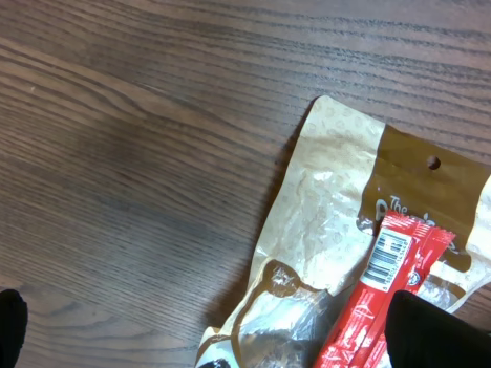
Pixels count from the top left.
For a grab at the centre of this view, which way should the robot correct to get the tan snack pouch, right or left?
Answer: Right.
If the photo were a map with north at the top, would the barcode be south of the tan snack pouch?
Answer: Yes.
A horizontal line sweeps down the photo from the top edge. Which of the tan snack pouch or the barcode does it touch first?
Answer: The tan snack pouch.
Scanning the photo from its left edge to its right, does the centre come before or after the tan snack pouch?
Answer: Before.
